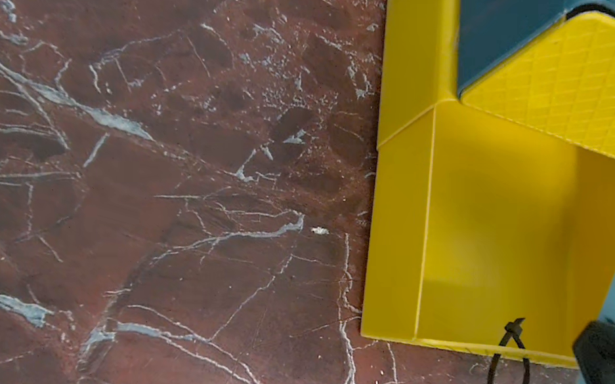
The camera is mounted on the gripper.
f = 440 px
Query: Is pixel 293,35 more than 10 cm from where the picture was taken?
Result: Yes
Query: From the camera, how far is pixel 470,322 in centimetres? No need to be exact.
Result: 30 cm
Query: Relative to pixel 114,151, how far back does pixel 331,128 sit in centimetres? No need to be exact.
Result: 6 cm
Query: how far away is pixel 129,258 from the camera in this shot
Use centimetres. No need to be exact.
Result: 23 cm
